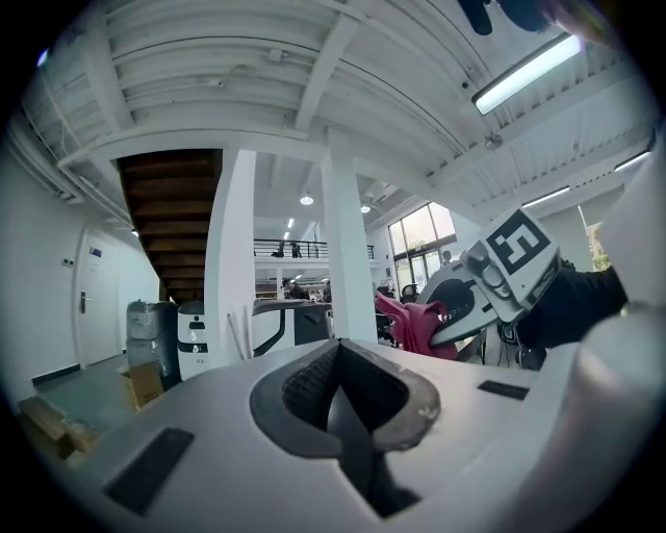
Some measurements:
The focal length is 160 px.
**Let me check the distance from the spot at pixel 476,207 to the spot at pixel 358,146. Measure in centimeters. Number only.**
324.3

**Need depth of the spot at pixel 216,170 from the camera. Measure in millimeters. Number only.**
1277

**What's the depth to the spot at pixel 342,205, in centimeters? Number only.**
113.6

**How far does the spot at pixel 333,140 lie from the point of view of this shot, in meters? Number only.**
1.265

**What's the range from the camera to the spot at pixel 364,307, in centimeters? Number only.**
102.8

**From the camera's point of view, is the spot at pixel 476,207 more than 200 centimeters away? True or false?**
True.

